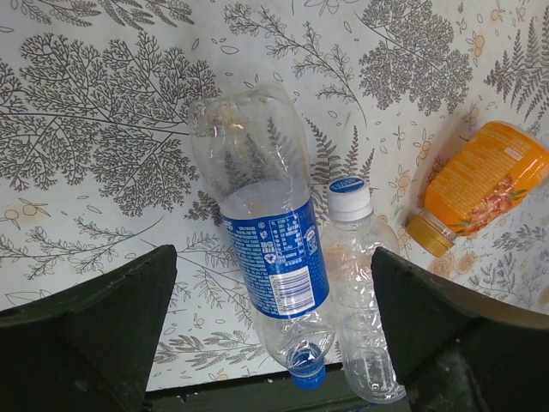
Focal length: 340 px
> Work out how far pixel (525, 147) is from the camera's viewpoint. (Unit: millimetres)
about 251mm
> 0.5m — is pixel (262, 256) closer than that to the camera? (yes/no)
yes
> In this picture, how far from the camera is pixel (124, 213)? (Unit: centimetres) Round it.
about 21cm
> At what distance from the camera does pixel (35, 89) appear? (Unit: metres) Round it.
about 0.17m
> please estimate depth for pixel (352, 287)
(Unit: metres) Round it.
about 0.25m
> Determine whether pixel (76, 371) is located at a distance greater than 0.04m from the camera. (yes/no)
yes
